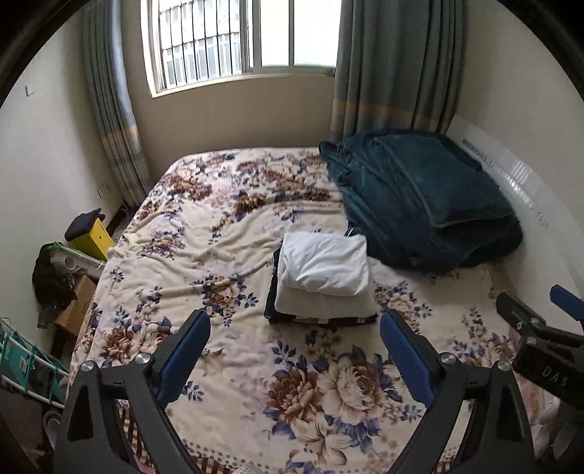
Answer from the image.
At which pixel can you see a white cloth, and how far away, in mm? (x=325, y=268), 563 millimeters
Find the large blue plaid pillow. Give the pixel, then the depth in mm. This image doesn't seem to have a large blue plaid pillow in it.
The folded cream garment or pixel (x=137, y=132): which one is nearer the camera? That would be the folded cream garment.
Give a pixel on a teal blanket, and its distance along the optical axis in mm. (x=420, y=197), 714 millimeters
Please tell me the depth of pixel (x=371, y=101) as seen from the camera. 1222 millimeters from the camera.
